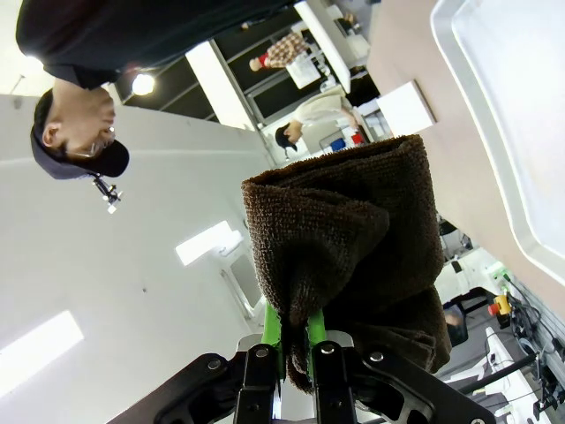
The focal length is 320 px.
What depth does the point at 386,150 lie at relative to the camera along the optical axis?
132 millimetres

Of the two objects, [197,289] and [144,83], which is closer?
[197,289]

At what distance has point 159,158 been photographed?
2.872m

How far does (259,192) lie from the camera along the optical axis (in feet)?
0.390

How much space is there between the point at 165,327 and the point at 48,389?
103.0 cm

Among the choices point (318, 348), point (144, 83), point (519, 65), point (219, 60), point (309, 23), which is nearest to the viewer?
point (318, 348)

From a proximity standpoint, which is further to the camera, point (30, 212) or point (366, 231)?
point (30, 212)

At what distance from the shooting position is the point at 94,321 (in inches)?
64.05

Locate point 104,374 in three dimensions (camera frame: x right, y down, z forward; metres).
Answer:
(-1.034, 0.907, 1.516)

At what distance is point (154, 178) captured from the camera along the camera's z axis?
2.707 m

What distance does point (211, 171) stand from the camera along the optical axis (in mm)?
3695

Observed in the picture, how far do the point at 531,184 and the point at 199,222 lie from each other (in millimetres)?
2949

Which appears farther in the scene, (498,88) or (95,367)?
(95,367)

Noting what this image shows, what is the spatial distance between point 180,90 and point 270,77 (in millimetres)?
1824

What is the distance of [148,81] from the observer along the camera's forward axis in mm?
4819

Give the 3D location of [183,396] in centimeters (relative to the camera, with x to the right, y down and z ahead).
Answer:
(-2.8, 5.1, 7.9)

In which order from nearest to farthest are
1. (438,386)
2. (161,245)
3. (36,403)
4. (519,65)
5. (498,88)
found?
(438,386), (519,65), (498,88), (36,403), (161,245)

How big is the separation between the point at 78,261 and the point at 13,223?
485mm

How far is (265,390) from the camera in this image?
0.082 metres

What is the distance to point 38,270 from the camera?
4.661 feet

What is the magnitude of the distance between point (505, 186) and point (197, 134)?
3.756m

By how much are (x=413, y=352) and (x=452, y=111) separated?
525 mm

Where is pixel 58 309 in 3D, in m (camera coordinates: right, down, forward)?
(-1.255, 0.508, 1.447)
